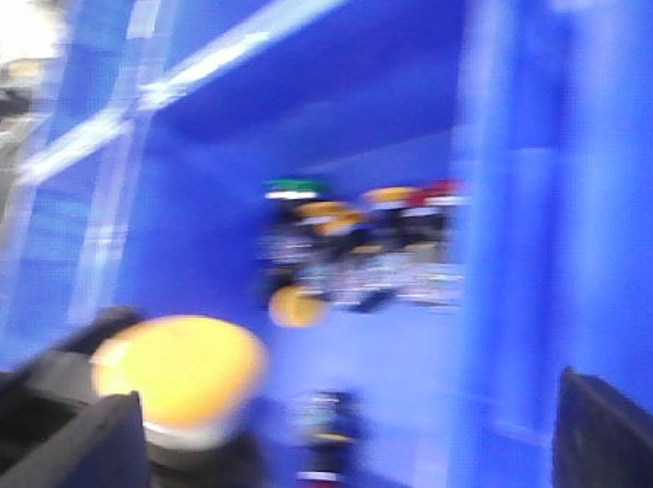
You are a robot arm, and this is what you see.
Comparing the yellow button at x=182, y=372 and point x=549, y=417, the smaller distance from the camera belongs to the yellow button at x=182, y=372.
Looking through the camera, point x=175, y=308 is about 25.1 inches away.
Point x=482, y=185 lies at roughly 10.3 inches from the camera.
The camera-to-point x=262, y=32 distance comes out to 17.1 inches.
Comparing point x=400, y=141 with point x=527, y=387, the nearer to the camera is point x=527, y=387.
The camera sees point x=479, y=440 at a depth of 9.6 inches.
